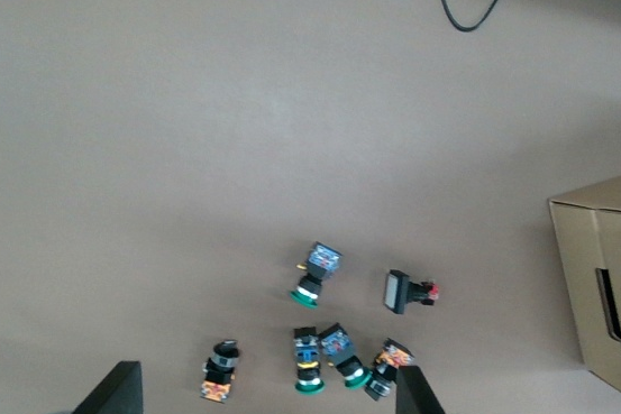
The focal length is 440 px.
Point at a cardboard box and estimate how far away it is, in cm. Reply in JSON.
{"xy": [605, 220], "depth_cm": 45.6}
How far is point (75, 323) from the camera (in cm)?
56.3
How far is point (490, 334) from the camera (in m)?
0.577
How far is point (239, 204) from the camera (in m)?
0.552
